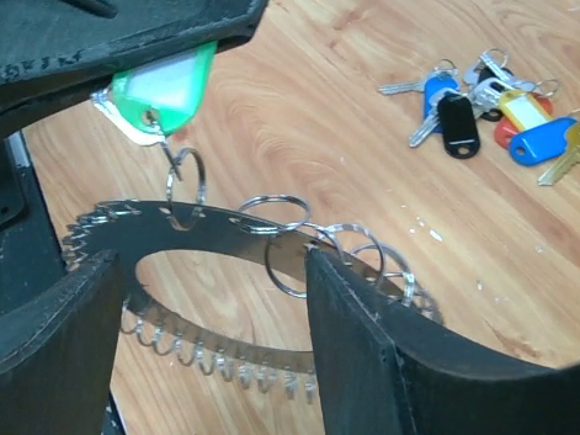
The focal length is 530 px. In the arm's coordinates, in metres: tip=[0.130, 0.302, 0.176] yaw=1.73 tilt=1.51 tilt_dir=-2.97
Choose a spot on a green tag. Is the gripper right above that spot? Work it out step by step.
Green tag: pixel (157, 90)
Spot straight below the gripper: (277, 415)
Offset right in the picture: about 0.003 m
Offset up in the picture: about 0.020 m
Picture right, in the arm's axes = (cos(yaw), sin(yaw)) = (cos(1.73), sin(1.73)) = (-0.159, 0.987)
Picture up, in the arm's axes = (-sin(yaw), cos(yaw)) = (-0.987, -0.159)
Move = offset right * picture right + offset up * picture up = 0.003 * (-0.159, 0.987) + 0.020 * (-0.987, -0.159) = (-0.020, 0.000) m
New position = tip + move = (0.130, 0.302) + (-0.020, 0.000) = (0.110, 0.302) m
Distance to move = sqrt((-0.020)^2 + 0.000^2) = 0.02000 m
Lined up (within 0.02 m)? 0.02000 >= 0.02, so no
